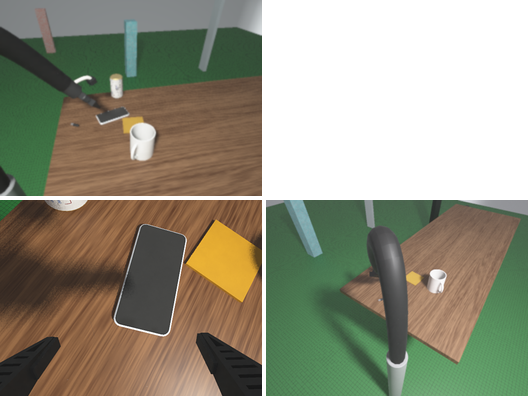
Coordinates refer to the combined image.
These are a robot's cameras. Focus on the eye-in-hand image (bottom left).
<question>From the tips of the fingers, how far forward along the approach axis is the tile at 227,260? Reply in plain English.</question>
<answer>Approximately 140 mm.</answer>
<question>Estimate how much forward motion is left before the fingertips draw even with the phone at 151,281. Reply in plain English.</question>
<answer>Looks like 106 mm.</answer>
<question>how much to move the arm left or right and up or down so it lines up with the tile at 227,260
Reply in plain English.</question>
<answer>138 mm right and 23 mm up, roughly.</answer>
